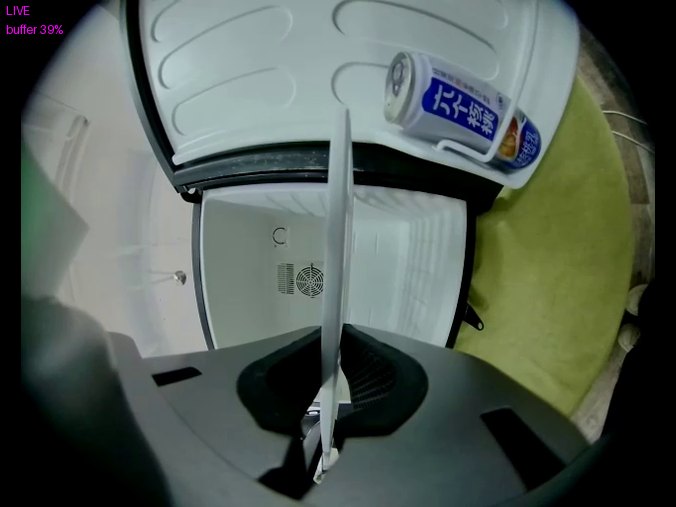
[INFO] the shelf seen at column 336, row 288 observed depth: 83 mm
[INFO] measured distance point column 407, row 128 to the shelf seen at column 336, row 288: 120 mm
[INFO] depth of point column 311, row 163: 135 mm
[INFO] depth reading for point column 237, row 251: 289 mm
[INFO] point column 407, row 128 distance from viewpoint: 83 mm
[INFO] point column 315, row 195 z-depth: 207 mm
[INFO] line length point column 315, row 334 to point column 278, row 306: 392 mm
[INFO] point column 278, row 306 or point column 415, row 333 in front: point column 415, row 333
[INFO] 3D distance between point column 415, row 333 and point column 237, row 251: 434 mm
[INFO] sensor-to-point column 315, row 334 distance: 87 mm
